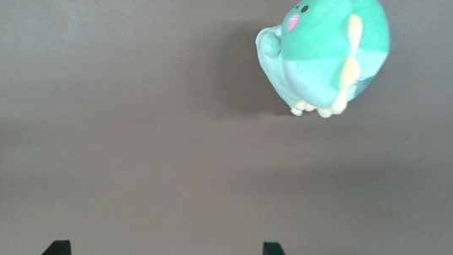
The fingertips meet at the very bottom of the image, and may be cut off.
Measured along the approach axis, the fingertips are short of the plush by 15.7 centimeters.
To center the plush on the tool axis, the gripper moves 14.1 centimeters right and 12.3 centimeters up.
